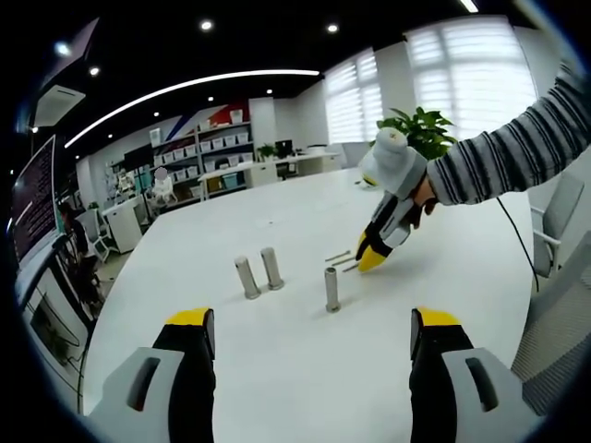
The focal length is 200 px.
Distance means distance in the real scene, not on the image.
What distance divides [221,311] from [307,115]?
5.339 metres

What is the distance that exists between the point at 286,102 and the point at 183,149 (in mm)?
3159

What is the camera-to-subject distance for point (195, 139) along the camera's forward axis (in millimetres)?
3935

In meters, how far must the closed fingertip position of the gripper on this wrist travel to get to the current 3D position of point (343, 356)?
0.100

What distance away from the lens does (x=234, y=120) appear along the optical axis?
4.243 metres

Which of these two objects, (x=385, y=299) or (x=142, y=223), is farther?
(x=142, y=223)

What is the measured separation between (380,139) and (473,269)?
268 mm

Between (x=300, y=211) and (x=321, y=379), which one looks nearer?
(x=321, y=379)

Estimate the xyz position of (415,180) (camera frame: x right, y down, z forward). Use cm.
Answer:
(12.6, -5.4, 20.4)

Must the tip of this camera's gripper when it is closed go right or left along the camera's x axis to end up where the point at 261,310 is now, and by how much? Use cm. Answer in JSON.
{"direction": "left", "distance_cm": 6.7}

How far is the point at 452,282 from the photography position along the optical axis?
0.758 feet

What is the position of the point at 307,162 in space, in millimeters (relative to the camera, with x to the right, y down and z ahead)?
(-28, -1160, 3491)

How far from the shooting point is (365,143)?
4.671 feet

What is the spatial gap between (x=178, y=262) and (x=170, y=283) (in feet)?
0.275

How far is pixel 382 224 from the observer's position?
27.6 centimetres

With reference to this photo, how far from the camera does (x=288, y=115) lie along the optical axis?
501.9 cm

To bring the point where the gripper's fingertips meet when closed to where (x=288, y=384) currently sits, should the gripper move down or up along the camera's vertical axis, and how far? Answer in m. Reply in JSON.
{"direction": "down", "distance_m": 0.096}

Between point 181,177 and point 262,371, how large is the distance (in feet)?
16.851

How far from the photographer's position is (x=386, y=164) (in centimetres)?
20.2

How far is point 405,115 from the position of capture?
68.7 centimetres

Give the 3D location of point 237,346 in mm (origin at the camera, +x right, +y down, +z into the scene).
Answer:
(-83, 142, 189)

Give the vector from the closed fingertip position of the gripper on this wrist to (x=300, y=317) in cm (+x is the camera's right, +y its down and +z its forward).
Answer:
(-1.4, 5.7, 11.4)

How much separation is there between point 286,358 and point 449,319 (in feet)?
0.547

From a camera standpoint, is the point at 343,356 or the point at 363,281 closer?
the point at 343,356

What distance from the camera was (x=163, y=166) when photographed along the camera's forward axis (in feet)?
12.287

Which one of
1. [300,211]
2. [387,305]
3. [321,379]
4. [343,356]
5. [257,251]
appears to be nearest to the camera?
[321,379]

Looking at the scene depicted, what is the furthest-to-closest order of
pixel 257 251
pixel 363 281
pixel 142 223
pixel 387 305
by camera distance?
1. pixel 142 223
2. pixel 257 251
3. pixel 363 281
4. pixel 387 305
